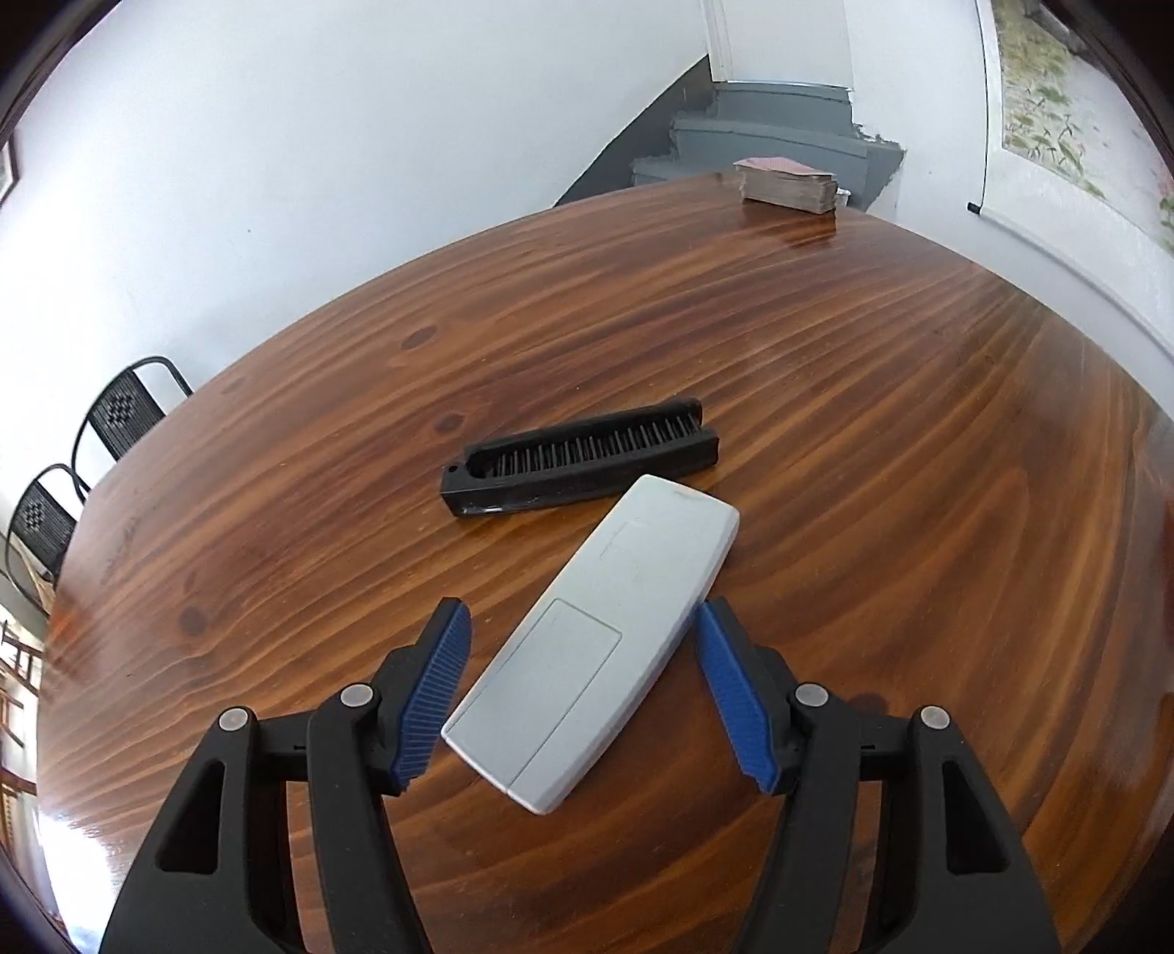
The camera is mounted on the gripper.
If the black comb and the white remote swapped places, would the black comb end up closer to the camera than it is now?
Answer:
yes
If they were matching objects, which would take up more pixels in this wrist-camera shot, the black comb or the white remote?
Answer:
the white remote
